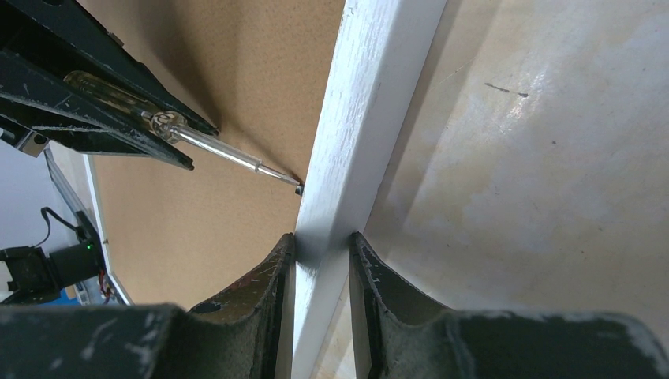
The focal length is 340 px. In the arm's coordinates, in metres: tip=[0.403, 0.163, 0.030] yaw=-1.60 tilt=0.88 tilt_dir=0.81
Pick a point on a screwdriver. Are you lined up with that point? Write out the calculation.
Screwdriver: at (166, 122)
Going straight down, the gripper lands at: (325, 238)
Offset right in the image ~ -0.069 m
Offset up in the image ~ 0.046 m
Image right, in the arm's axes = (cos(yaw), sin(yaw)) = (cos(-1.60), sin(-1.60)) = (-0.029, -1.000)
Image up, in the arm's axes = (-sin(yaw), cos(yaw)) = (1.000, -0.029)
Move = offset right * image right + offset up * image up = -0.069 * (-0.029, -1.000) + 0.046 * (1.000, -0.029) = (0.048, 0.068) m
New position = tip + move = (0.403, 0.163) + (0.048, 0.068) = (0.451, 0.231) m
Distance to move = sqrt(0.048**2 + 0.068**2) = 0.083 m
Lined up (within 0.02 m)? 0.083 >= 0.02, so no
